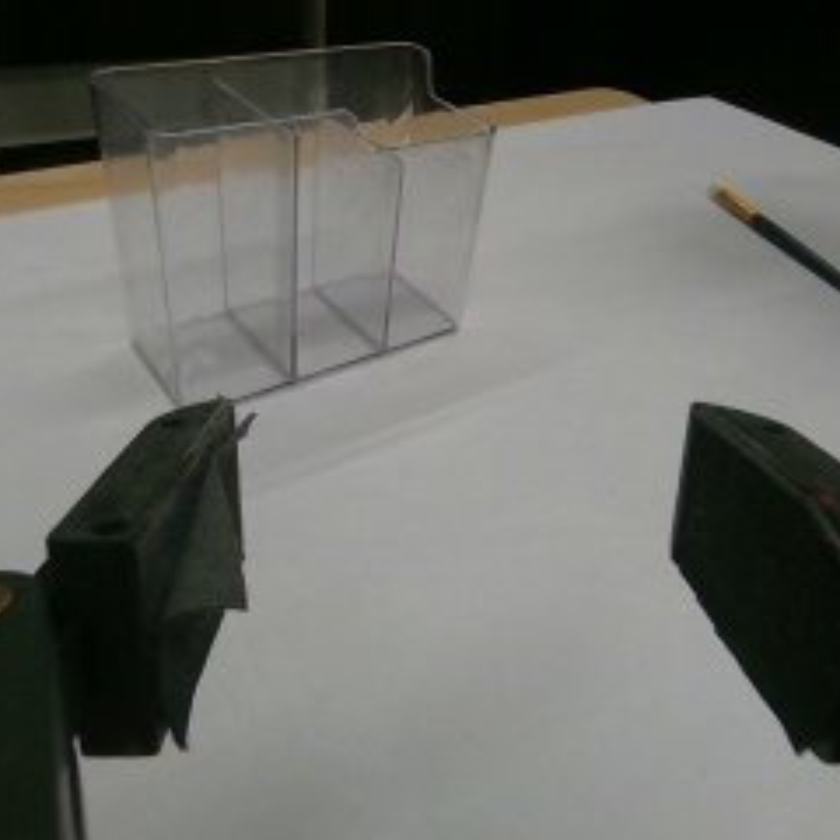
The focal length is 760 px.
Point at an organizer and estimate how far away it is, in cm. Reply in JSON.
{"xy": [295, 166], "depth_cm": 23.2}
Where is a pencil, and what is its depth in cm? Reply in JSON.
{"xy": [726, 201], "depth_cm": 45.6}
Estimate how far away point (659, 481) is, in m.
0.27
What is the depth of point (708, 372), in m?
0.32
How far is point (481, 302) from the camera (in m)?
0.35
